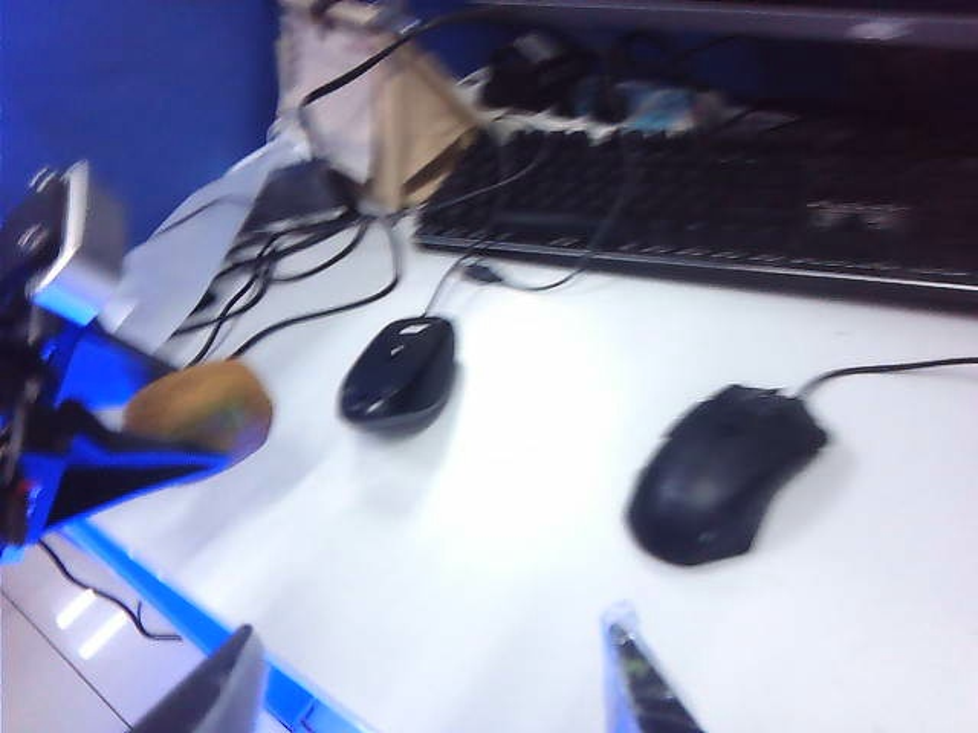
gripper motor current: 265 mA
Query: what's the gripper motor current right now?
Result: the gripper motor current is 265 mA.
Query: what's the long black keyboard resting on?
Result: the keyboard is on the white desk.
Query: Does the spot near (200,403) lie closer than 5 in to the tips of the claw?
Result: No.
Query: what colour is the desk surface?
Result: white
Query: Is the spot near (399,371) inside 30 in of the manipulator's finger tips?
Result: Yes.
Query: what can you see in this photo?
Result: there are two computer mice, a keyboard, some black cables, a brown paper-like bag or packet, a blurry orange-brown object and parts of a gripper on and around a desk.
